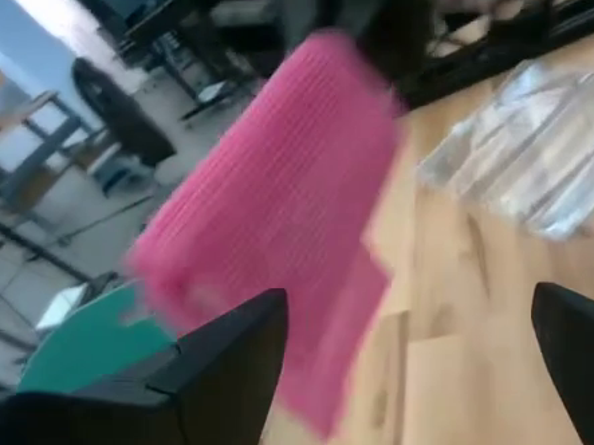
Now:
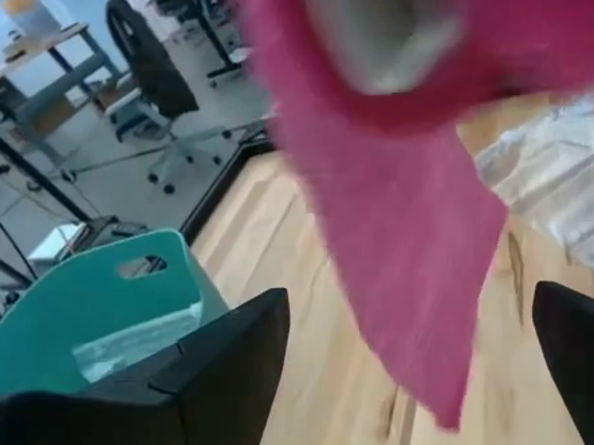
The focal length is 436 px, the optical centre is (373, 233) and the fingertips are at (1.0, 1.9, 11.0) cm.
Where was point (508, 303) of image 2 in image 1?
[475, 283]
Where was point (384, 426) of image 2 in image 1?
[378, 417]
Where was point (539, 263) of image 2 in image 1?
[498, 241]
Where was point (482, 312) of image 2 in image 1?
[450, 293]
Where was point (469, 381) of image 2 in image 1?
[449, 361]
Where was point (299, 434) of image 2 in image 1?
[305, 439]
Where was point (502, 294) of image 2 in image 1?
[467, 273]
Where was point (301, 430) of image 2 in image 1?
[306, 435]
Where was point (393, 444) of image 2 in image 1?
[388, 432]
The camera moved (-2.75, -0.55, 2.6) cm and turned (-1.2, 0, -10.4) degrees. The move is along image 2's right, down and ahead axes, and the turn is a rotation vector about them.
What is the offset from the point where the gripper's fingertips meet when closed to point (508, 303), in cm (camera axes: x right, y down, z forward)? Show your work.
In image 1: (475, 283)
Lens distortion: small
Without the rotation = (475, 283) rotated by (1.2, 0, 10.4) degrees = (465, 291)
Parallax in x = 465 − 508 = -43 px
Pixels from centre = 465 − 373 = 92 px
Depth = (focal length × move right − pixels from centre × move ahead) / parallax = (436 × (-2.75) − 92 × 2.6) / (-43) = (-1199 − 239.2) / (-43) = -1438.2 / (-43) = 33.4 cm
Right of the camera = (x − centre x) × depth / focal length = (508 − 373) × 33.4 / 436 = 10.3 cm
Down from the camera = (y − centre y) × depth / focal length = (303 − 233) × 33.4 / 436 = 5.4 cm
From the fingertips = (right, down, depth) − fingertips = (10.3, 5.4, 33.4) − (1.0, 1.9, 11.0) = (9.3, 3.5, 22.4) cm
Would closing now pinch that exact spot? no
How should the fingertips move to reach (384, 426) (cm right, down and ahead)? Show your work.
In image 1: (378, 417)
Lens distortion: small
Without the rotation = (378, 417) rotated by (1.2, 0, 10.4) degrees = (346, 404)
Parallax in x = 346 − 384 = -38 px
Pixels from centre = 346 − 373 = -27 px
Depth = (focal length × move right − pixels from centre × move ahead) / parallax = (436 × (-2.75) − (-27) × 2.6) / (-38) = (-1199 − (-70.2)) / (-38) = -1128.8 / (-38) = 29.7 cm
Right of the camera ≈ 0.7 cm
Down from the camera ≈ 13.3 cm
From the fingertips = (right, down, depth) − fingertips = (0.7, 13.3, 29.7) − (1.0, 1.9, 11.0) = (-0.3, 11.4, 18.7) cm
Would closing now pinch that exact spot? no
